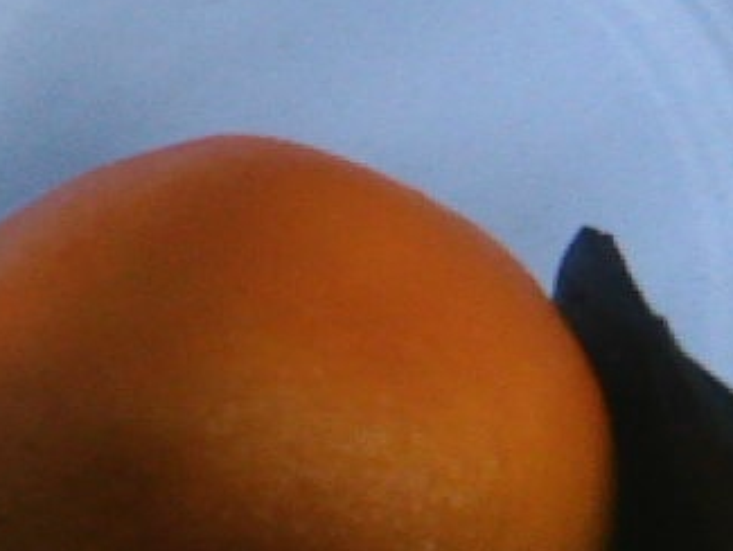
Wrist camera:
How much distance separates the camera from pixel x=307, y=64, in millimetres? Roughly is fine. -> I'd say 220mm.
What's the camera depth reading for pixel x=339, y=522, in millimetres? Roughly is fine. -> Depth: 81mm.
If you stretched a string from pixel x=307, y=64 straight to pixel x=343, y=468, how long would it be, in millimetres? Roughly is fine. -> About 149mm apart.
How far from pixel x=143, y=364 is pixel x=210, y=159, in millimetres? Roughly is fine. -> Around 25mm.
